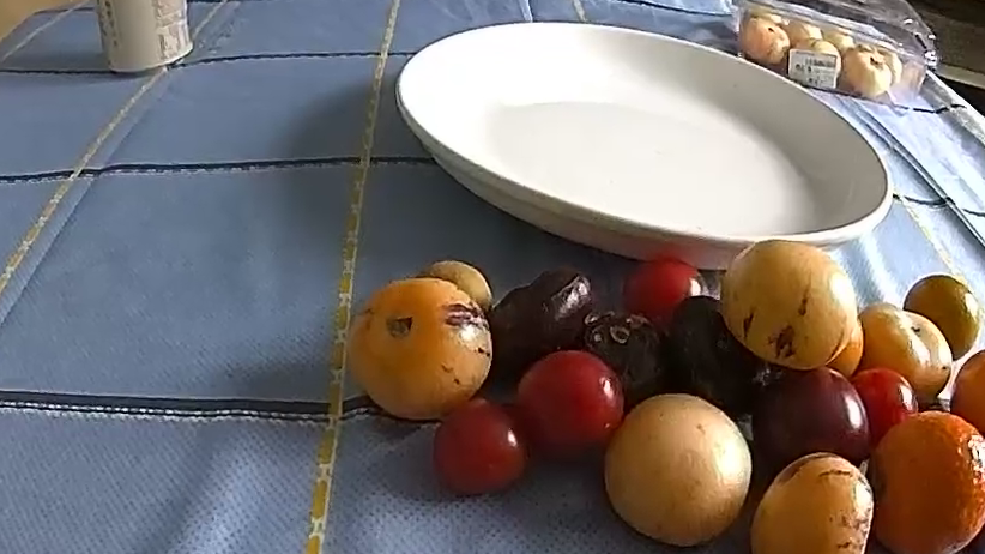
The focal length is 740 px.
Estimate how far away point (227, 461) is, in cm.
22.9
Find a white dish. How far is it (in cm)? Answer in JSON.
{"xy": [618, 140], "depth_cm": 36.8}
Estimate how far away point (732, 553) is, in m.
0.201
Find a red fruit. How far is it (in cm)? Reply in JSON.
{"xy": [659, 287], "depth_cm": 25.2}
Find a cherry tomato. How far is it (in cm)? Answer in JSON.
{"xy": [566, 395], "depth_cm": 20.6}
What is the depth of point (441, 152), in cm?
29.6
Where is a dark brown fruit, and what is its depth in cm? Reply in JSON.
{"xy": [539, 319], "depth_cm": 23.2}
